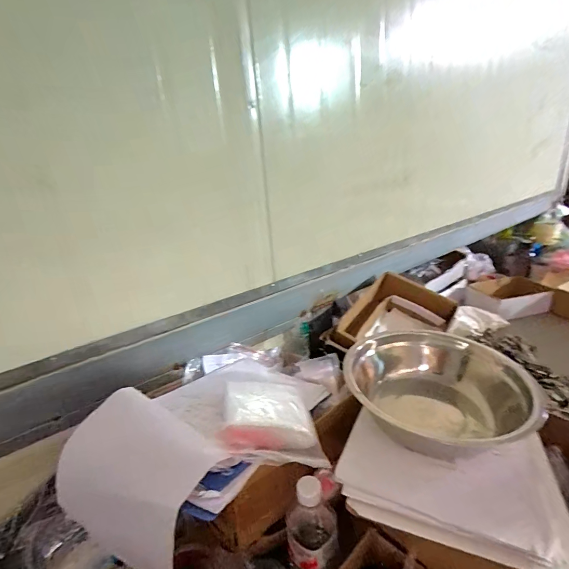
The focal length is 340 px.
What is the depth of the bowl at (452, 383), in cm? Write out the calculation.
Opposite edges: (343, 361), (542, 427)
True size: about 30.9 cm
Apparent size = sqrt((542 - 343)^2 + (427 - 361)^2) = 210 px
Distance from the camera = focal length * true size / apparent size = 340 * 30.9 / 210 = 50.0 cm
